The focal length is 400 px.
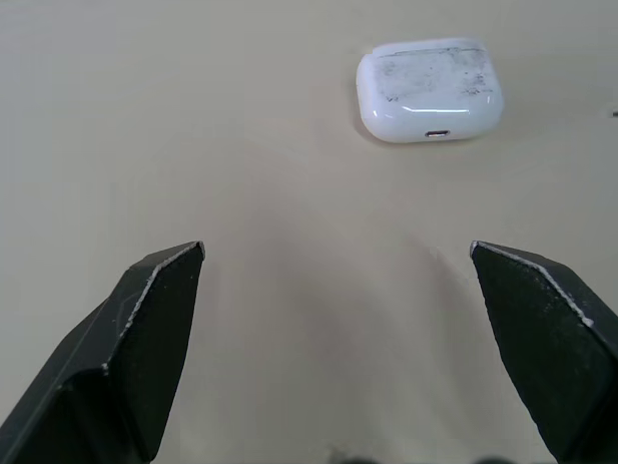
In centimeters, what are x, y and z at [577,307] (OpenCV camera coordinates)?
(4.4, 1.2, 6.4)

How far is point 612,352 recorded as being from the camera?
5.8cm

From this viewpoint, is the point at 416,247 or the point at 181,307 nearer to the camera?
the point at 181,307

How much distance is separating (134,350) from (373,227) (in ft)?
0.272

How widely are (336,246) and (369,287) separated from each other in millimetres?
17

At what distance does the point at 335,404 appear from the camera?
100 mm

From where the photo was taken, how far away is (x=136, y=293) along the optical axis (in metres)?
0.068

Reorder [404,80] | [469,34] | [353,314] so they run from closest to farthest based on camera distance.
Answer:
[353,314] → [404,80] → [469,34]

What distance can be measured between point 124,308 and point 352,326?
0.064 metres

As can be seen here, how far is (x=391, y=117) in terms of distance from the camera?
0.136 metres

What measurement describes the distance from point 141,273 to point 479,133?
0.121 metres

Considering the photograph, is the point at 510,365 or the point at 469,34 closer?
the point at 510,365

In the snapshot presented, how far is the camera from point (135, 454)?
6.5 cm

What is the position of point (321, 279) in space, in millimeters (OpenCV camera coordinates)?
(4, 14, 119)

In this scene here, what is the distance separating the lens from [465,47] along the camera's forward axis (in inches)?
5.69

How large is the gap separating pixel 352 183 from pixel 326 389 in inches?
2.66

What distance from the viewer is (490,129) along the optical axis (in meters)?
0.140

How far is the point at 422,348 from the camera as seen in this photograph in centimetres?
10.6

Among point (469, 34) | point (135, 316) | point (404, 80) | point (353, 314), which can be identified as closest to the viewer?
point (135, 316)

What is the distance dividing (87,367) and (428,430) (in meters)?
0.079

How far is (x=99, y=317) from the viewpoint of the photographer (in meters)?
0.064

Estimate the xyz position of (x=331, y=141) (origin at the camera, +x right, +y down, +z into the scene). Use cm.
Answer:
(0.8, -3.3, 14.6)
